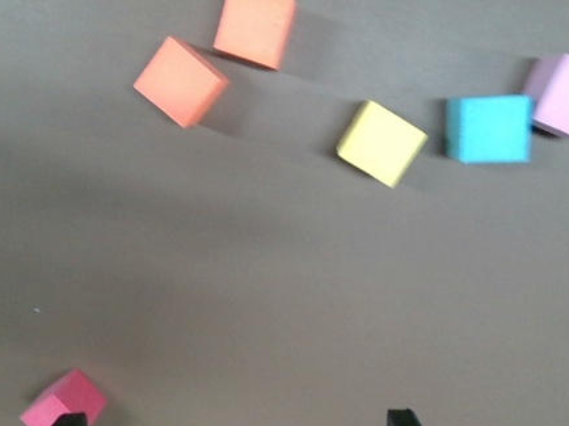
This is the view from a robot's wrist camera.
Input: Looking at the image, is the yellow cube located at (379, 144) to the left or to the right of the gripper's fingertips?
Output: Right
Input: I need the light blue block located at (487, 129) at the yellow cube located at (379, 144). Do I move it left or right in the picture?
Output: Left
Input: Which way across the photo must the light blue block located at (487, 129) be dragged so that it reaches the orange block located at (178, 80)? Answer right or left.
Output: Left
